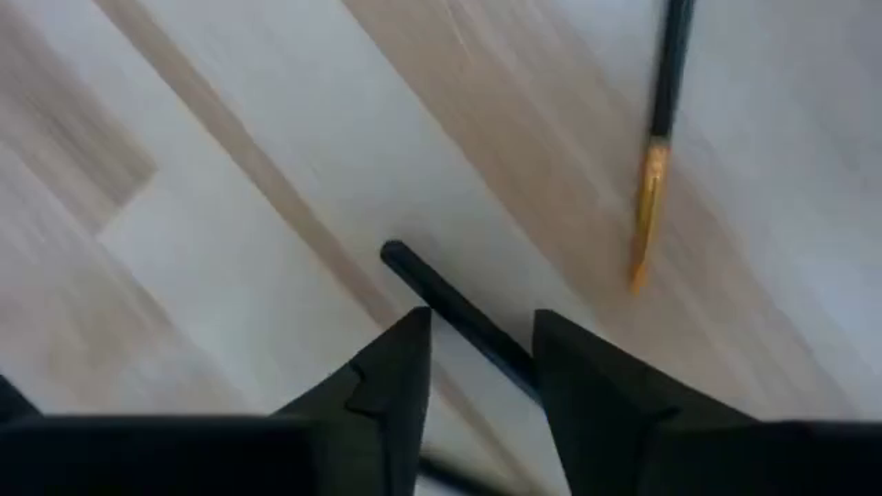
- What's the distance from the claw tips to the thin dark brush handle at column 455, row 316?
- Approximately 8 millimetres.
